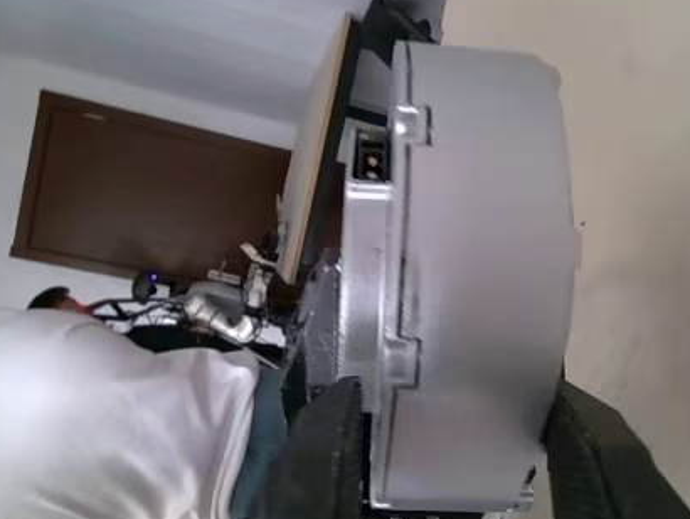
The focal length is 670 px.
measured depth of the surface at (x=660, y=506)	2.7 inches
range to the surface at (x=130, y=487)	42.8 inches
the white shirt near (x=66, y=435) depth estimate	41.8 inches
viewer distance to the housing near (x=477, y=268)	3.4 inches
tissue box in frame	N
